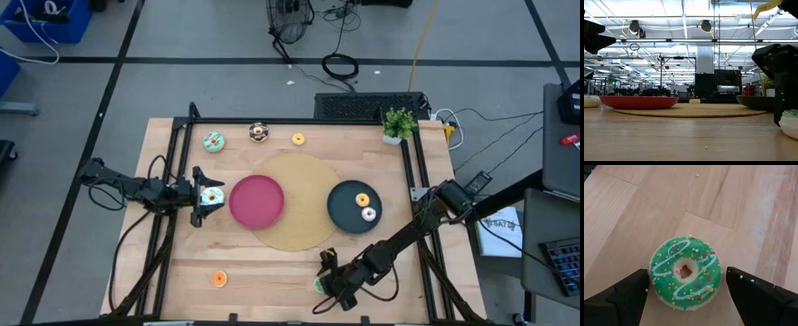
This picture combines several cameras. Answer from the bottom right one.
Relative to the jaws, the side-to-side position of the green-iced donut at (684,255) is 0.4 cm to the left.
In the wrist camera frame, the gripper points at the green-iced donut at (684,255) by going up.
